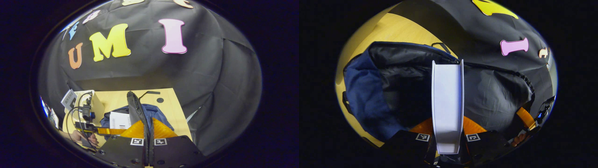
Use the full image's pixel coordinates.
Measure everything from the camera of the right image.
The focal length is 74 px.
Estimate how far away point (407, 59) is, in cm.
14.4
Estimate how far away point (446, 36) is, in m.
0.367
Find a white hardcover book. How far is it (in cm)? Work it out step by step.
Position in the image: (447, 102)
Edges: (431, 107), (463, 107)
Size in pixels = 463 − 431 = 32 px
Physical size ≈ 4.2 cm
Distance = focal length × physical size / size in pixels = 74 × 4.2 / 32 = 9.7 cm
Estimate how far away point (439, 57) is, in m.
0.168
